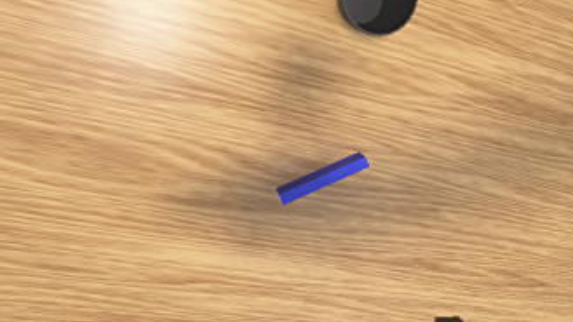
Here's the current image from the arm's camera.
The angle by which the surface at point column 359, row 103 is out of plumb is 90 degrees.
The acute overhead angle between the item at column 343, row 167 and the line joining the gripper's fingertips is 20 degrees.
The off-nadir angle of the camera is 18 degrees.
